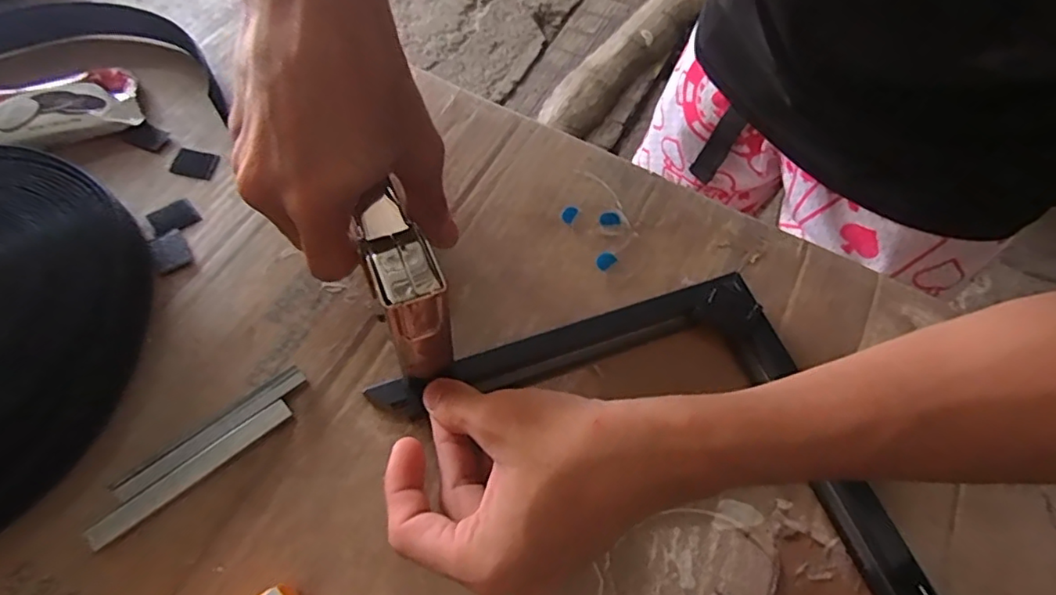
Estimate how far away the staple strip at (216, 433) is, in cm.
26.0
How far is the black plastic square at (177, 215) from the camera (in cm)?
31.4
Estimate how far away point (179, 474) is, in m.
0.247
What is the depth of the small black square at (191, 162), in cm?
33.4
